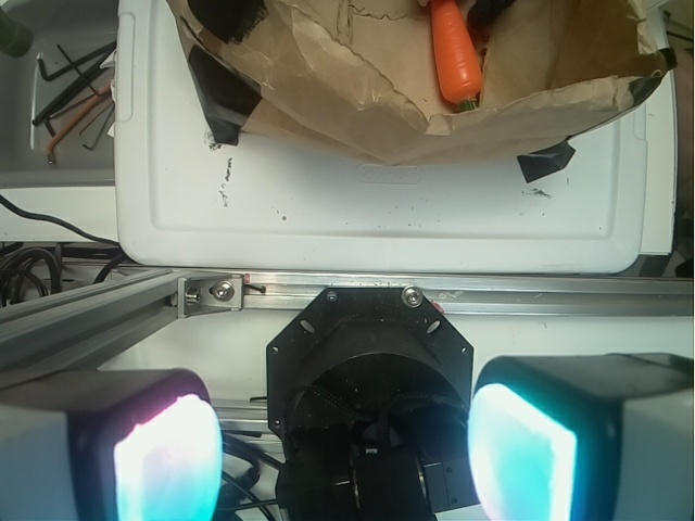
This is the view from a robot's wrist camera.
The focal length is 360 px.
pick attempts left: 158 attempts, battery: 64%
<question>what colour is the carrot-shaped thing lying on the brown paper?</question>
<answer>it's bright orange.</answer>
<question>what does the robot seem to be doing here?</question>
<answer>it looks like it's picking up or placing items on the crumpled paper, though nothing is between the fingers right now.</answer>
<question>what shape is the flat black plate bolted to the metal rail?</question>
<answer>roughly octagonal</answer>
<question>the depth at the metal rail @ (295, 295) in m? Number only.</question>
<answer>0.287</answer>
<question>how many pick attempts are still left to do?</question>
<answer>there are 158 attempts left.</answer>
